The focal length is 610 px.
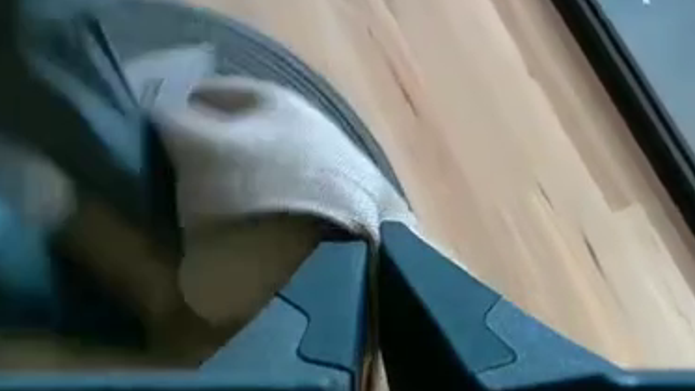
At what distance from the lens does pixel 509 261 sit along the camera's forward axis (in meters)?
0.40

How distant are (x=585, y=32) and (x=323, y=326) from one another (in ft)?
1.53

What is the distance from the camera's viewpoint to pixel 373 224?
0.326 ft

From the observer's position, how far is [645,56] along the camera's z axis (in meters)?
1.78

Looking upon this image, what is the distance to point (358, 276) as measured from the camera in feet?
0.27

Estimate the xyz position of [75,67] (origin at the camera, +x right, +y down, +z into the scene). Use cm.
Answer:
(-6.0, -2.8, 12.7)

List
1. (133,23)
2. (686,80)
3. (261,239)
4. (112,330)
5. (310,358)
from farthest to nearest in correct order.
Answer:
(686,80)
(133,23)
(112,330)
(261,239)
(310,358)

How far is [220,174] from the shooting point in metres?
0.12

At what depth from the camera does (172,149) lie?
130mm

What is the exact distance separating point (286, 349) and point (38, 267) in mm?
114

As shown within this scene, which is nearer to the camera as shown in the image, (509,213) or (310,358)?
(310,358)

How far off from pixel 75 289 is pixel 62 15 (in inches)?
2.76

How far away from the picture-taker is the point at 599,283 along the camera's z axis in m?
0.41

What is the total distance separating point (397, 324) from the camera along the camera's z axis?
8.6 centimetres

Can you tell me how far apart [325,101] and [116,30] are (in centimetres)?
14.0

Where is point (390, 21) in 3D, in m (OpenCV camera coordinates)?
(0.031, -0.127, 0.431)

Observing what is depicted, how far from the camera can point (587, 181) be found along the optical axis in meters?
0.44

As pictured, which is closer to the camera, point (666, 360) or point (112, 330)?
point (112, 330)

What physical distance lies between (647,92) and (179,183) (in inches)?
16.86

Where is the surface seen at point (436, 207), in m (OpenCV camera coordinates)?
(0.057, 0.007, 0.396)

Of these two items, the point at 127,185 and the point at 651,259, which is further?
the point at 651,259

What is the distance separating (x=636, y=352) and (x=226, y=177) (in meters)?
0.38

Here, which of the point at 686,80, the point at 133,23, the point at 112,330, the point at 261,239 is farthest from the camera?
the point at 686,80
